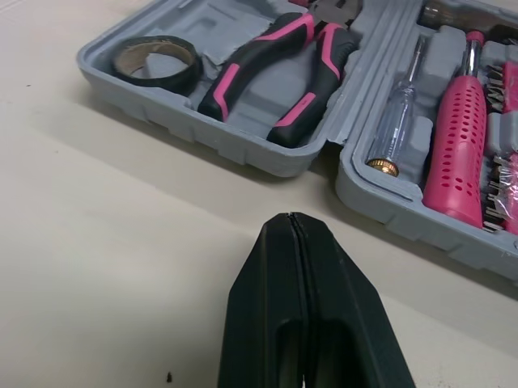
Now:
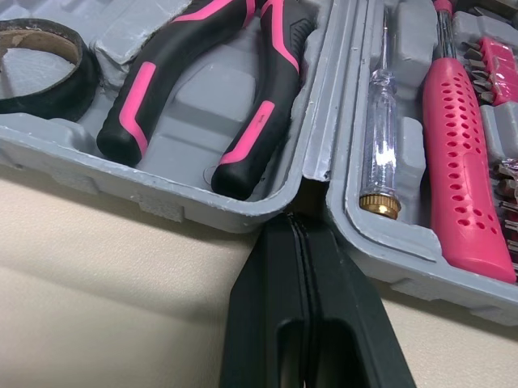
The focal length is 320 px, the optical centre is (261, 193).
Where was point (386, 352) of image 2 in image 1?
on the gripper
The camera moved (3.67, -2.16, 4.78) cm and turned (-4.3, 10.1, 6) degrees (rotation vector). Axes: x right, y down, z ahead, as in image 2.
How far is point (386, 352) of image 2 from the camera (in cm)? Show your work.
Match in image 1: it moves with the camera, so can't triangulate
Depth: about 5.4 cm
